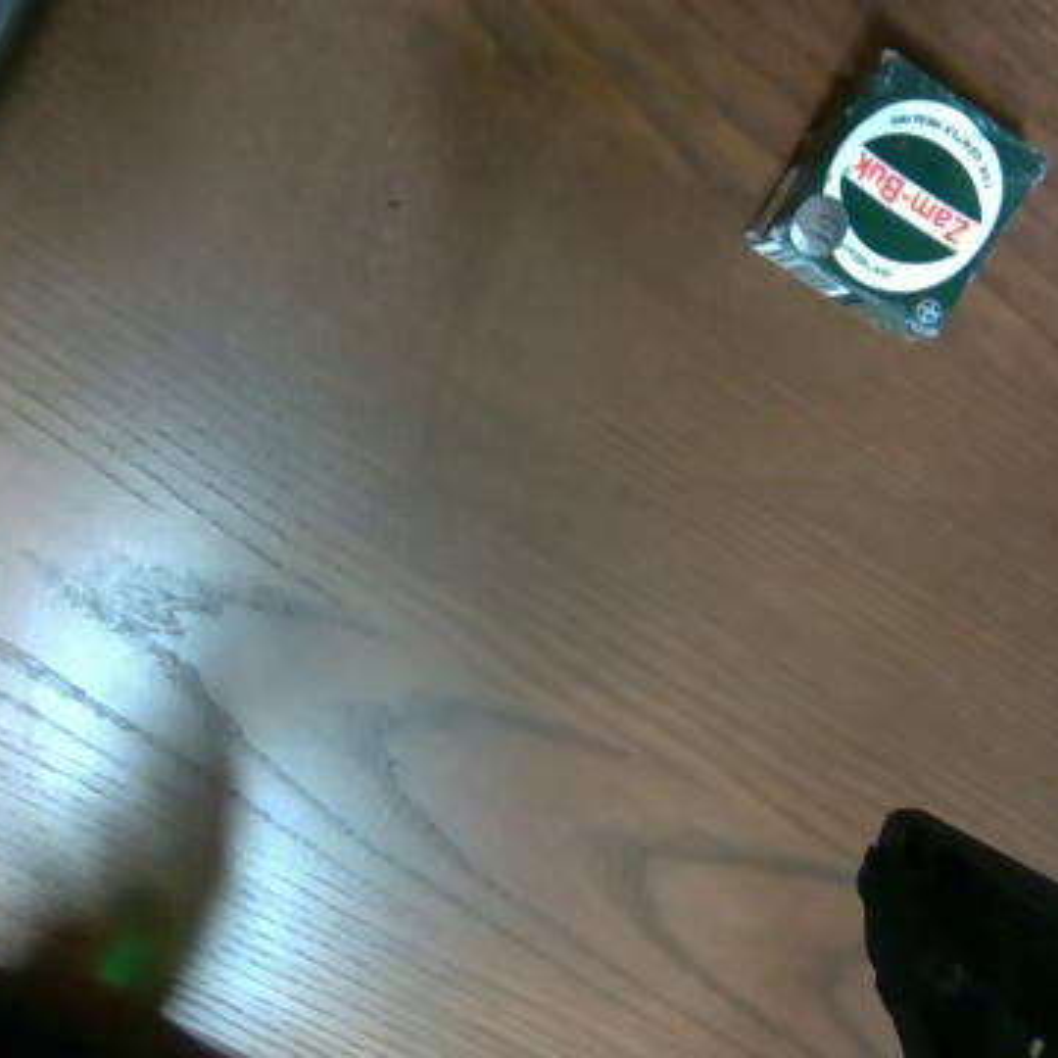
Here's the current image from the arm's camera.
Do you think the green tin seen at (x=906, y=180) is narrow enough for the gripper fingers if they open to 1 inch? no
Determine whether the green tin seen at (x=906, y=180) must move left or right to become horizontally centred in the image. left
